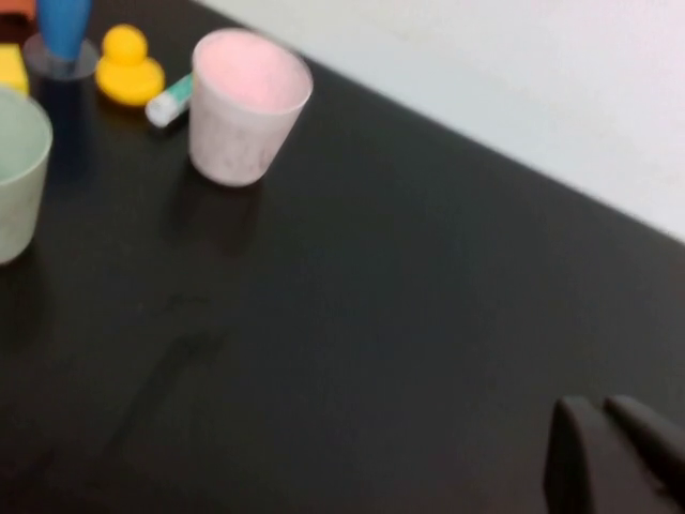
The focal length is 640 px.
The physical width of the pink cup at (x=253, y=88) comes out to 7.2 centimetres.
Measured along its longest side, the pink cup at (x=253, y=88) is about 10.8 centimetres.
The estimated depth of the pink cup at (x=253, y=88) from the camera is 48.9 centimetres.
